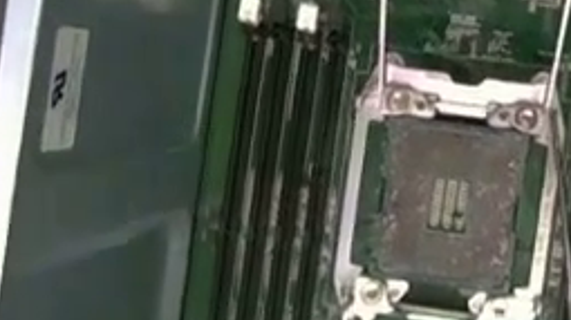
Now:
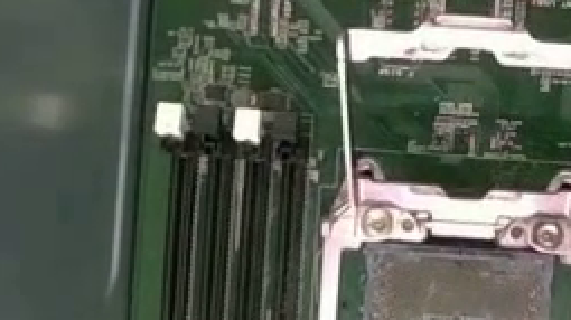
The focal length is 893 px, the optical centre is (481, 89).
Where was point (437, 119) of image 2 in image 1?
[448, 28]
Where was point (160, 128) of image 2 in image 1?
[241, 15]
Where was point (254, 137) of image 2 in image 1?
[311, 27]
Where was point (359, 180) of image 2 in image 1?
[387, 65]
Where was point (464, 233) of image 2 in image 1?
[463, 113]
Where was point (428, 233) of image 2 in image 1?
[436, 111]
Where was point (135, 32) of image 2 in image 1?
out of view
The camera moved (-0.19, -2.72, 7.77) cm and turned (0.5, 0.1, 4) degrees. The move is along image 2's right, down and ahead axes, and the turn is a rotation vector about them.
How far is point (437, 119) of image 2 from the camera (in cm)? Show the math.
In image 1: (448, 28)
Lens distortion: small
Without the rotation = (448, 28) rotated by (-0.5, -0.1, -4) degrees = (443, 38)
Parallax in y = 38 - 119 = -81 px
Pixels from centre = 38 - 89 = -51 px
Depth = (focal length × move down - pixels from centre × move ahead) / parallax = (893 × (-2.72) - (-51) × 7.77) / (-81) = (-2428.96 - (-396.27)) / (-81) = -2032.69 / (-81) = 25.1 cm
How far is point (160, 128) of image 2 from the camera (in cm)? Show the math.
In image 1: (241, 15)
Lens distortion: small
Without the rotation = (241, 15) rotated by (-0.5, -0.1, -4) degrees = (235, 40)
Parallax in y = 40 - 128 = -88 px
Pixels from centre = 40 - 89 = -49 px
Depth = (focal length × move down - pixels from centre × move ahead) / parallax = (893 × (-2.72) - (-49) × 7.77) / (-88) = (-2428.96 - (-380.73)) / (-88) = -2048.23 / (-88) = 23.3 cm
